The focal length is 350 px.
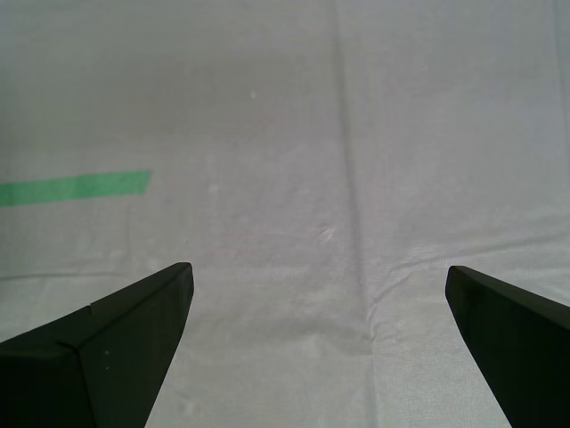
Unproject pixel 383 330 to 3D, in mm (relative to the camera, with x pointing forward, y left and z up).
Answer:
(276, -74, -92)

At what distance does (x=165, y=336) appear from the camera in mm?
87

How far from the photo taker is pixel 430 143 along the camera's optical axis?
27.3cm

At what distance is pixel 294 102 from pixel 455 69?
0.431 ft

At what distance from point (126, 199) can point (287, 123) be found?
0.144 m

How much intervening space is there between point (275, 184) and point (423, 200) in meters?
0.119

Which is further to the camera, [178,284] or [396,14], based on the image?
[396,14]

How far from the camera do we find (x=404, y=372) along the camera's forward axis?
27.6cm

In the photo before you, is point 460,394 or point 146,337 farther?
point 460,394

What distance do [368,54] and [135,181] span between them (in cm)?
21.4

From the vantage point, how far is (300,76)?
0.276m

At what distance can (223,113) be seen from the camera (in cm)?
27.8

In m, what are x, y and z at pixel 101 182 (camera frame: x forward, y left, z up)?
(0.280, 0.155, 0.027)

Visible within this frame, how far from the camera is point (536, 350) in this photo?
0.237 feet

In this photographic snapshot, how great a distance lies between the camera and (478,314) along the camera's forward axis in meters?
0.090

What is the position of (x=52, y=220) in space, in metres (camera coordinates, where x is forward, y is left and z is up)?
(0.281, 0.197, -0.004)

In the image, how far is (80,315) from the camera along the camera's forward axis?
6.8 centimetres

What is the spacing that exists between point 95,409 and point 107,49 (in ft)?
0.990

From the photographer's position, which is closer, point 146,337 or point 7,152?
point 146,337

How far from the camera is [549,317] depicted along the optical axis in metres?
0.070

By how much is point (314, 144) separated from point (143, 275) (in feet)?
0.573
